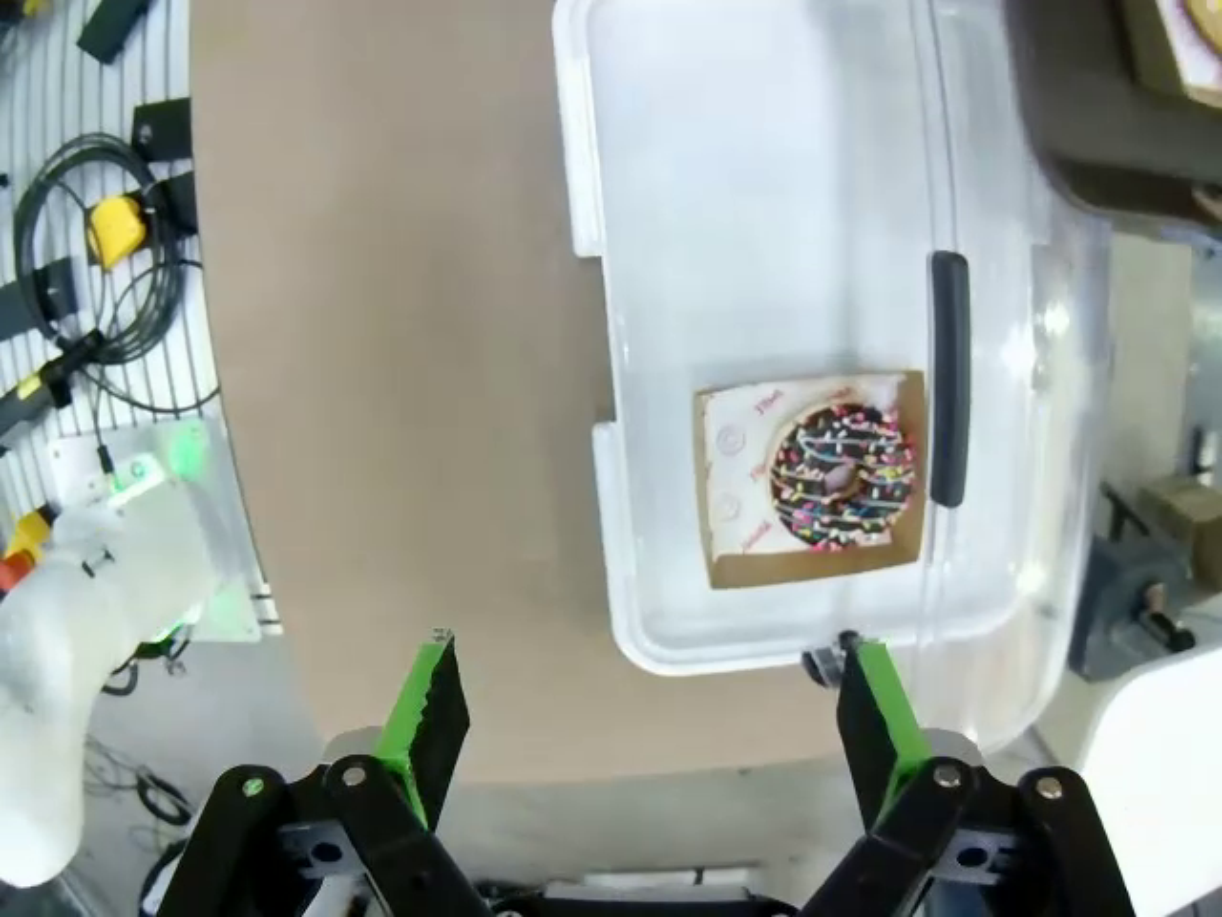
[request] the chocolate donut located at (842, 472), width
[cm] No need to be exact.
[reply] 9
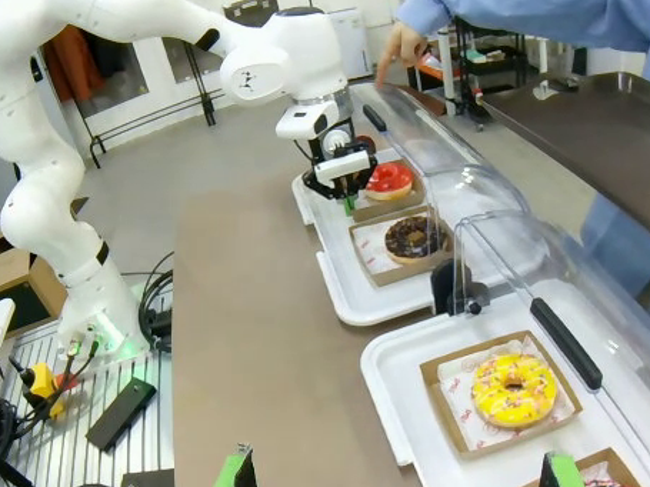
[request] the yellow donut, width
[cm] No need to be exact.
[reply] 9
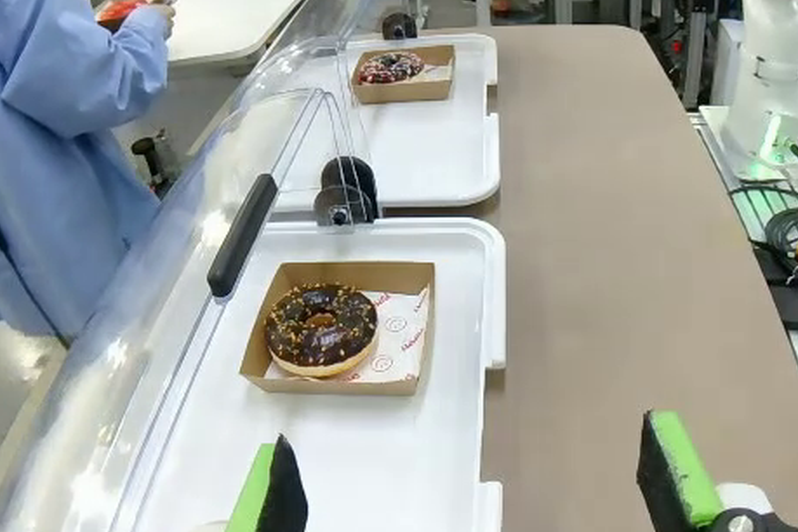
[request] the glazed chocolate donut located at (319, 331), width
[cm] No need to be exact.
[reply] 9
